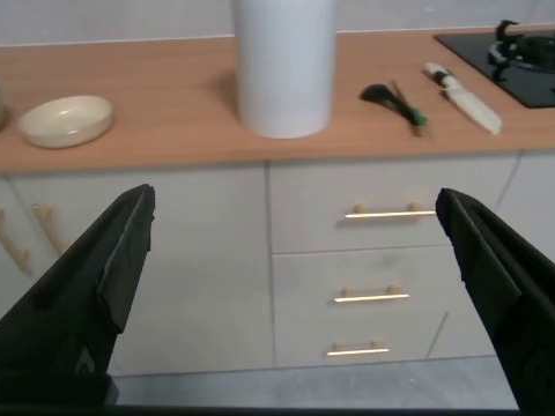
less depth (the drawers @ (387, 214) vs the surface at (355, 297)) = drawers @ (387, 214)
